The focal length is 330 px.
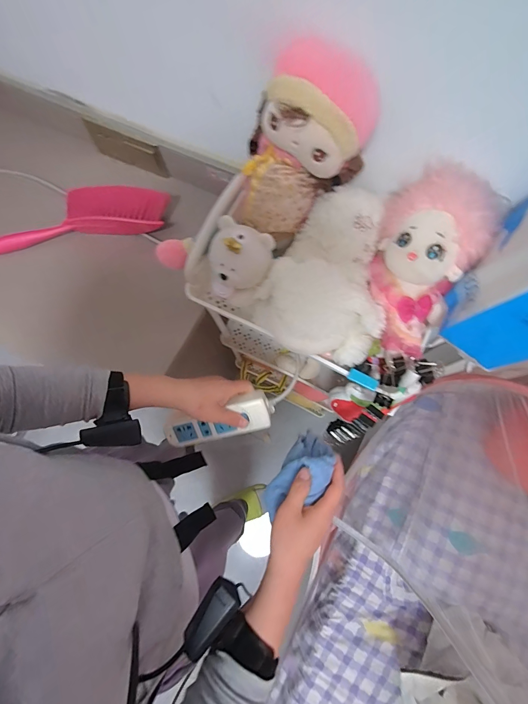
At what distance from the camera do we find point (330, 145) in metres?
0.368

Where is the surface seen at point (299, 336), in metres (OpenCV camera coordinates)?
(0.046, -0.020, 0.425)

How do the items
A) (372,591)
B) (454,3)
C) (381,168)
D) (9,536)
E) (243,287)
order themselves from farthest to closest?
(381,168)
(372,591)
(454,3)
(243,287)
(9,536)

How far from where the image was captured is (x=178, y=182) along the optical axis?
0.689 metres

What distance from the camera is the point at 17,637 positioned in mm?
178

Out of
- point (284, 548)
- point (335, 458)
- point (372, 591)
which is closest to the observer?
point (284, 548)

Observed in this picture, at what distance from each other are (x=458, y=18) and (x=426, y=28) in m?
0.050

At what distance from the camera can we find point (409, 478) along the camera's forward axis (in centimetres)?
74.8

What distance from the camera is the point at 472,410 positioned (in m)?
0.732

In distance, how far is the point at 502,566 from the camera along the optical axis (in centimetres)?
64.9

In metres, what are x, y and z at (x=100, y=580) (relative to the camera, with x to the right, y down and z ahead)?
(-0.117, 0.163, 0.235)

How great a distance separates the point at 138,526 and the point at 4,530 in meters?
0.145

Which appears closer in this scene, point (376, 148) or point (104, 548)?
point (104, 548)

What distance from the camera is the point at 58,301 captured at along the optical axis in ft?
2.414

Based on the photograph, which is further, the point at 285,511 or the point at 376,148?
the point at 376,148

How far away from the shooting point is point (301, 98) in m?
0.345

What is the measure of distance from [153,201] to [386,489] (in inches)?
30.71

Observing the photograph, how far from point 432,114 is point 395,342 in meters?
0.559

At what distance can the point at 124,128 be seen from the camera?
0.614 m

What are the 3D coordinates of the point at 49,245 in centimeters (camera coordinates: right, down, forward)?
(-43.8, -21.8, 67.2)

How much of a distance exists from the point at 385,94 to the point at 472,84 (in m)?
0.168

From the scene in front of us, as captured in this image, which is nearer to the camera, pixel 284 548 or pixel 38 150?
pixel 284 548

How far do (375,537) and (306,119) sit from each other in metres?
0.784
